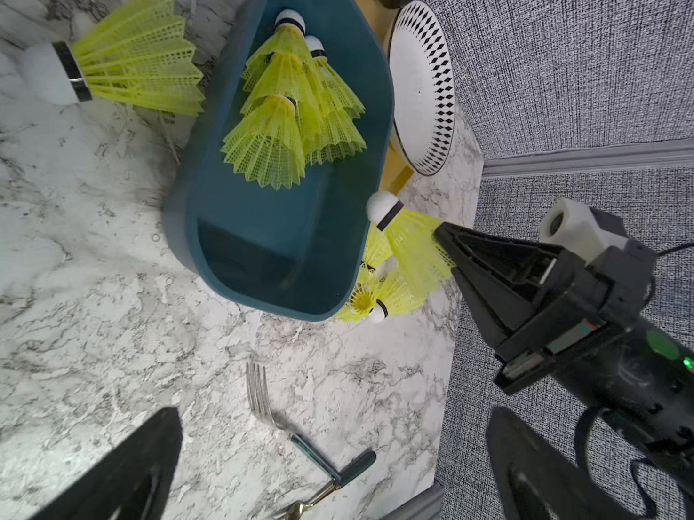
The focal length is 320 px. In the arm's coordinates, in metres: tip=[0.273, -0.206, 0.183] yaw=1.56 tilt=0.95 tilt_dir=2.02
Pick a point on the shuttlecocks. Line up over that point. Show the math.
Shuttlecocks: at (132, 59)
Spot straight below the gripper: (119, 310)
Offset right in the image: about 0.002 m
Offset up in the image: about 0.133 m
Image right, in the arm's axes = (cos(yaw), sin(yaw)) = (cos(1.56), sin(1.56)) = (0.011, 1.000)
Image up, in the arm's axes = (-sin(yaw), cos(yaw)) = (-1.000, 0.011)
Move = offset right * image right + offset up * image up = 0.002 * (0.011, 1.000) + 0.133 * (-1.000, 0.011) = (-0.133, 0.003) m
Target = tip + move = (0.273, -0.206) + (-0.133, 0.003) = (0.140, -0.203) m
Length of the move = sqrt((-0.133)^2 + 0.003^2) = 0.133 m
Lined up to begin with (within 0.02 m)? 0.133 >= 0.02, so no
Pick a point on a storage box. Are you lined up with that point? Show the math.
Storage box: at (287, 228)
Spot straight below the gripper: (119, 310)
Offset right in the image: about 0.142 m
Offset up in the image: about 0.042 m
Image right, in the arm's axes = (cos(yaw), sin(yaw)) = (cos(1.56), sin(1.56)) = (0.011, 1.000)
Image up, in the arm's axes = (-sin(yaw), cos(yaw)) = (-1.000, 0.011)
Move = offset right * image right + offset up * image up = 0.142 * (0.011, 1.000) + 0.042 * (-1.000, 0.011) = (-0.040, 0.142) m
Target = tip + move = (0.273, -0.206) + (-0.040, 0.142) = (0.233, -0.064) m
Length of the move = sqrt((-0.040)^2 + 0.142^2) = 0.148 m
Lined up (within 0.02 m)? 0.148 >= 0.02, so no
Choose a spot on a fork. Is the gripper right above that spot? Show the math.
Fork: at (260, 395)
Spot straight below the gripper: (119, 310)
Offset right in the image: about 0.104 m
Offset up in the image: about -0.099 m
Image right, in the arm's axes = (cos(yaw), sin(yaw)) = (cos(1.56), sin(1.56)) = (0.011, 1.000)
Image up, in the arm's axes = (-sin(yaw), cos(yaw)) = (-1.000, 0.011)
Move = offset right * image right + offset up * image up = 0.104 * (0.011, 1.000) + (-0.099) * (-1.000, 0.011) = (0.100, 0.103) m
Target = tip + move = (0.273, -0.206) + (0.100, 0.103) = (0.373, -0.103) m
Length of the move = sqrt(0.100^2 + 0.103^2) = 0.144 m
Lined up (within 0.02 m)? 0.144 >= 0.02, so no
